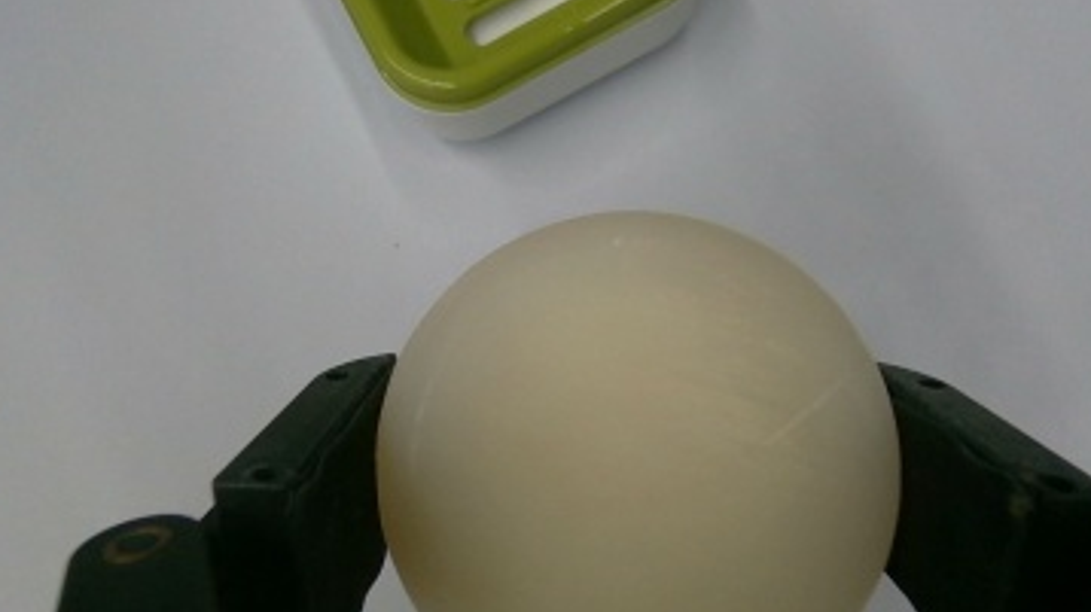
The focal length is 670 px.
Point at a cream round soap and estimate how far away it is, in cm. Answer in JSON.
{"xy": [641, 443], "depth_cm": 7.3}
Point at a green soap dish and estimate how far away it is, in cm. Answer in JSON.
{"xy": [431, 35], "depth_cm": 19.3}
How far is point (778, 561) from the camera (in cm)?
7.4
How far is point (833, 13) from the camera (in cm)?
19.9
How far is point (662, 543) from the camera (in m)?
0.073
